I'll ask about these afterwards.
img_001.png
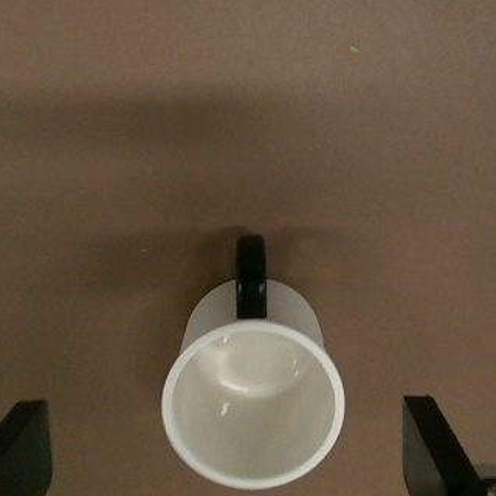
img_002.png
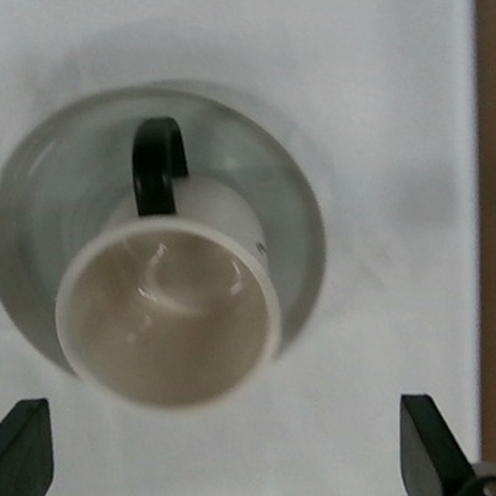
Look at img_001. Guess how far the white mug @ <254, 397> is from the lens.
401mm

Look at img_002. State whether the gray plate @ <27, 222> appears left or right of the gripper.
Left

